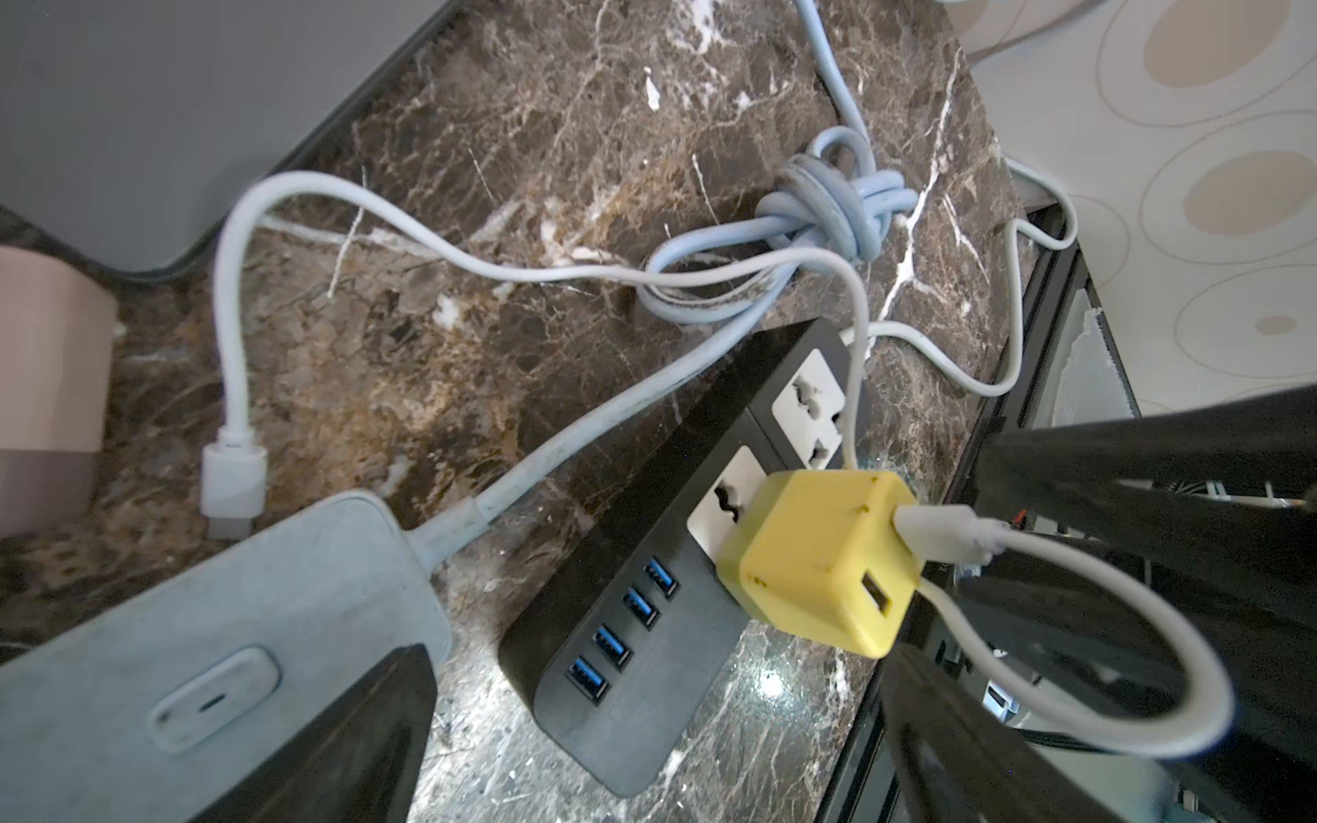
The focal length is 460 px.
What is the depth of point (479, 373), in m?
0.14
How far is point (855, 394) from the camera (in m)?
0.18
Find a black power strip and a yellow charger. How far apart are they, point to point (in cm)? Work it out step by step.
Black power strip: at (614, 649), depth ≈ 12.5 cm
Yellow charger: at (820, 570), depth ≈ 11.2 cm
Gap across the image ≈ 5.6 cm
Depth gap = 12.5 − 11.2 = 1.3 cm
Straight-line distance = √(gap across the image² + depth gap²) = √(5.6² + 1.3²) = 5.7 cm
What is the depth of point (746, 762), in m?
0.19
